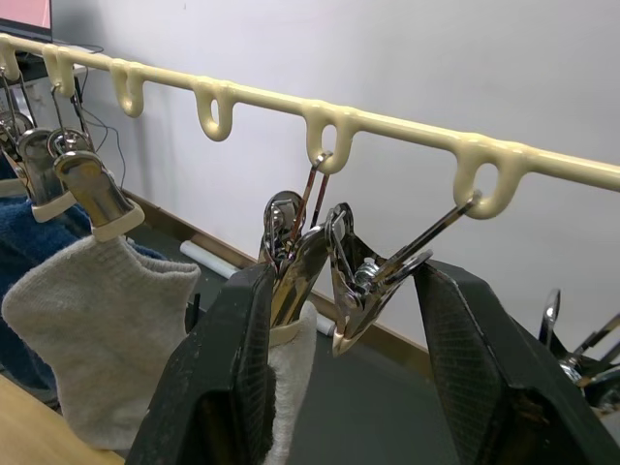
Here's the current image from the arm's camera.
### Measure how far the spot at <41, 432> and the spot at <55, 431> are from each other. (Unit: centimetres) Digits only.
1.0

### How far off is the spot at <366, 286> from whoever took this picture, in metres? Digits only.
0.104

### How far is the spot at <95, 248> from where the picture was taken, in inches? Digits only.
6.6

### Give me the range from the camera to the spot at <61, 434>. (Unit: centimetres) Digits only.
28.3

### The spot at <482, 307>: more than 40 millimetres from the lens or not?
Yes

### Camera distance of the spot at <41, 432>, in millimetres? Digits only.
282

